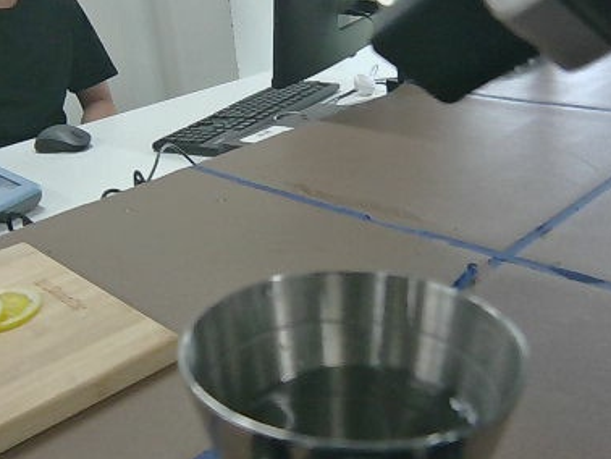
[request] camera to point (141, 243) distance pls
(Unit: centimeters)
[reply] 66.0 centimeters.
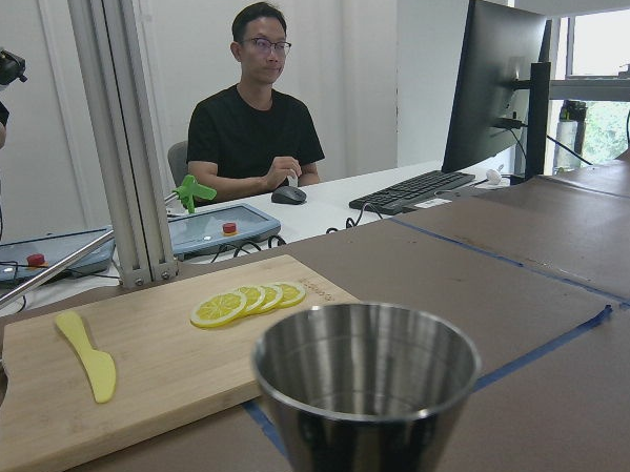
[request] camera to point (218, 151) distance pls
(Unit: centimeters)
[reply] 170.5 centimeters.
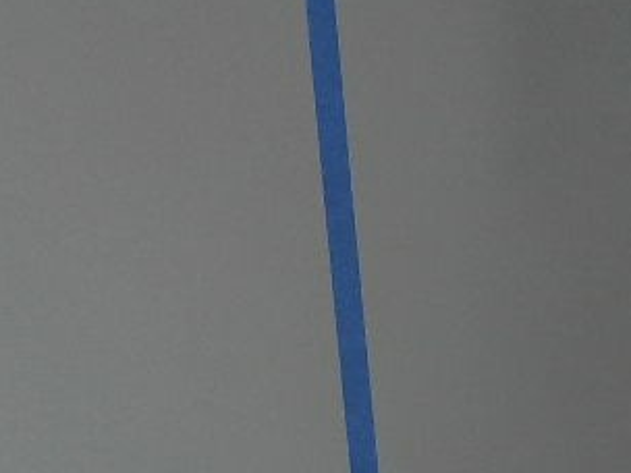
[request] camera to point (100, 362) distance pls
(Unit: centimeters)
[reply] 33.8 centimeters.
